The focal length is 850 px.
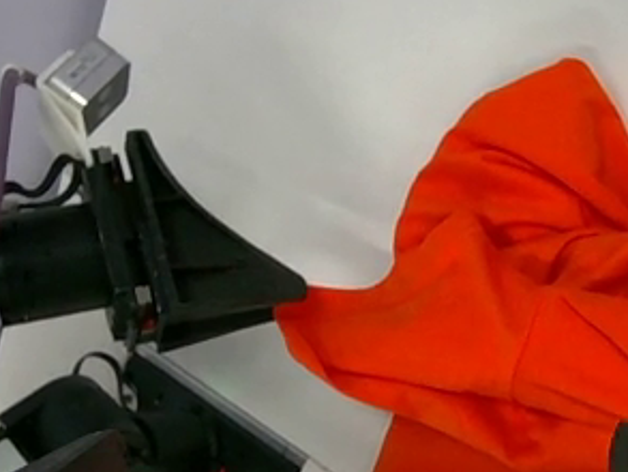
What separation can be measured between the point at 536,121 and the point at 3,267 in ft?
0.897

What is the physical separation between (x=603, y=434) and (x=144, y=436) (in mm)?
302

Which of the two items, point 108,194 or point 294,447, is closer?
point 108,194

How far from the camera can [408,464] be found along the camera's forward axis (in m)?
0.507

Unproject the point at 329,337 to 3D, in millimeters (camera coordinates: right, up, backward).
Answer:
(9, -58, -475)

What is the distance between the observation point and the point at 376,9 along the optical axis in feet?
1.878

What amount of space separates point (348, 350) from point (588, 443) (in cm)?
13.7

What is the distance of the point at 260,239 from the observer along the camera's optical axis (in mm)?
624

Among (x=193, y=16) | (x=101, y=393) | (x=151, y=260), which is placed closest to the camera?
(x=151, y=260)

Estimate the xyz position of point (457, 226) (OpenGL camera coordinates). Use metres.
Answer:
(0.076, 0.005, -0.445)

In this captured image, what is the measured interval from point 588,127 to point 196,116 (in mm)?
337

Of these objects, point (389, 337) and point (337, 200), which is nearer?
point (389, 337)

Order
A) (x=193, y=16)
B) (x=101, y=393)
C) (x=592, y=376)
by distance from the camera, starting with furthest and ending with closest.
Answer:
(x=193, y=16)
(x=101, y=393)
(x=592, y=376)

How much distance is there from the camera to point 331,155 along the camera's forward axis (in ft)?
1.927

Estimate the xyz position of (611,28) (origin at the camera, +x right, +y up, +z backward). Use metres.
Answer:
(0.164, 0.113, -0.465)

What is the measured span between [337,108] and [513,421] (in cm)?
25.7

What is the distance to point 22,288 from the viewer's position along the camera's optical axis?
0.418 m

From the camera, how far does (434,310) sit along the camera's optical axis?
1.434 feet

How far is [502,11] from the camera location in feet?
1.676

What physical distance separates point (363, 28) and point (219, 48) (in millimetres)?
136

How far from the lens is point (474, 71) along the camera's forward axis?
0.519 m

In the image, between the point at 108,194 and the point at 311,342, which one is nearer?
the point at 108,194

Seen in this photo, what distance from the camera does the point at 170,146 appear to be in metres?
0.695
